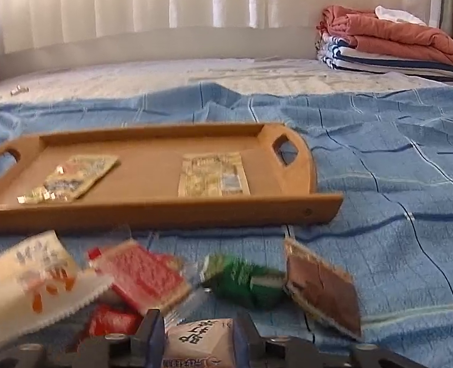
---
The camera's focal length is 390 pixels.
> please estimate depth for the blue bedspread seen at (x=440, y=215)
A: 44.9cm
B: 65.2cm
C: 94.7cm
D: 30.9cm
D: 30.9cm
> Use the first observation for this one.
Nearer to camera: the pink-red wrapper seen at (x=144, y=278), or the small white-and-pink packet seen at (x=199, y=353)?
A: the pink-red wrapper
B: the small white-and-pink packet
B: the small white-and-pink packet
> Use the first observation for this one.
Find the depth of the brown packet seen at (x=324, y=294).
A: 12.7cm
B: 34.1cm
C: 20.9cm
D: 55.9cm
C: 20.9cm
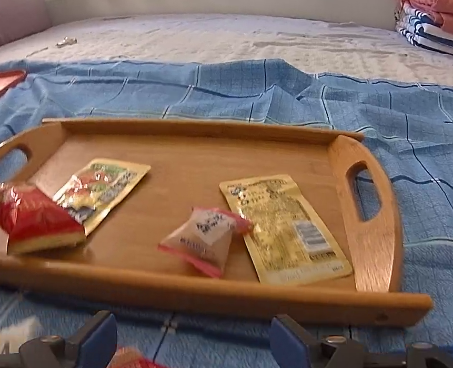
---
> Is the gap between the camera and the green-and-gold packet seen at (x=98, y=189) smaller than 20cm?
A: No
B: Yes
A: No
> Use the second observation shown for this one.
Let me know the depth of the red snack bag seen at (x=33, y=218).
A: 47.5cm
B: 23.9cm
B: 23.9cm
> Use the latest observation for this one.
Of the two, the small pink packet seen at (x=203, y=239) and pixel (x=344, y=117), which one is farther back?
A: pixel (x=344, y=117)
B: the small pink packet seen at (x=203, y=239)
A: pixel (x=344, y=117)
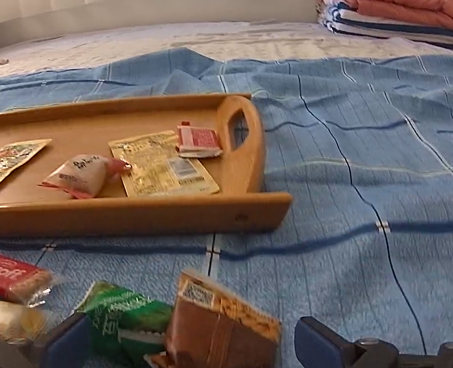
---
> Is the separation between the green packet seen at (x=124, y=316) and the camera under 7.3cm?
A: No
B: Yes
A: No
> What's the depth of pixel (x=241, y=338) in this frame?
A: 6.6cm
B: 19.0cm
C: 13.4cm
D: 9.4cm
C: 13.4cm
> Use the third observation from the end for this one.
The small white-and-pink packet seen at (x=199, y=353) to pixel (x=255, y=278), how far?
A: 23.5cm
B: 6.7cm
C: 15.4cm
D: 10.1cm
D: 10.1cm
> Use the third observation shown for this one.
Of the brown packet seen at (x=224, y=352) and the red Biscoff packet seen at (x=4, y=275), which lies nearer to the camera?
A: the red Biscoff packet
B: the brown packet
B: the brown packet
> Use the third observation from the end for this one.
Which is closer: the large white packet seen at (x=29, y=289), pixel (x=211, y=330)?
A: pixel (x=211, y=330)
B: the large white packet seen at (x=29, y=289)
A: pixel (x=211, y=330)
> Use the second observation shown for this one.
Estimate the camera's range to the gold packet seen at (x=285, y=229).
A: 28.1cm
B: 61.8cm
A: 28.1cm
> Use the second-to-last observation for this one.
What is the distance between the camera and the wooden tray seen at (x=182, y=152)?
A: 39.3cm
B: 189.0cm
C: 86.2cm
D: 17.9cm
A: 39.3cm
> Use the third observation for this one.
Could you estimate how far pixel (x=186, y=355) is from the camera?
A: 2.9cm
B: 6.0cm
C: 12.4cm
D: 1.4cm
C: 12.4cm
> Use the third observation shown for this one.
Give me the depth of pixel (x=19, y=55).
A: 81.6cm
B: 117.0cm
B: 117.0cm
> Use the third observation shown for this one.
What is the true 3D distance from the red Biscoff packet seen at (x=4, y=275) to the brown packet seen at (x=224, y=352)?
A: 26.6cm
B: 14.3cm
B: 14.3cm
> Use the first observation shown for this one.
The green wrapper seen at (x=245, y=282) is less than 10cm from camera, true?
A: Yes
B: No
B: No
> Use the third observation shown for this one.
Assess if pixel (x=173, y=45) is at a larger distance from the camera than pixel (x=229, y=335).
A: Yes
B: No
A: Yes
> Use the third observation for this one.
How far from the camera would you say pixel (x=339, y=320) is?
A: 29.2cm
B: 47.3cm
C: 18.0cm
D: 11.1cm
C: 18.0cm
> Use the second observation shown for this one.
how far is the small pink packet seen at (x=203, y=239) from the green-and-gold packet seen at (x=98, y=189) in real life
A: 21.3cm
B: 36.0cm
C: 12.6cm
C: 12.6cm
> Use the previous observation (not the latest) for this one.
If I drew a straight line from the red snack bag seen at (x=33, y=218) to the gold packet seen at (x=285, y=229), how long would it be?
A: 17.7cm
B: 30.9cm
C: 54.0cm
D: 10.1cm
A: 17.7cm
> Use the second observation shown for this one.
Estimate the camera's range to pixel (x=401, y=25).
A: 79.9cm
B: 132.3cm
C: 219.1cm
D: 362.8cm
B: 132.3cm
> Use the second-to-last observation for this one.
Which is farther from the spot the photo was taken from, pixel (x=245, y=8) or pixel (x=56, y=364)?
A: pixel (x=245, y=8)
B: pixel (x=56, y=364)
A: pixel (x=245, y=8)
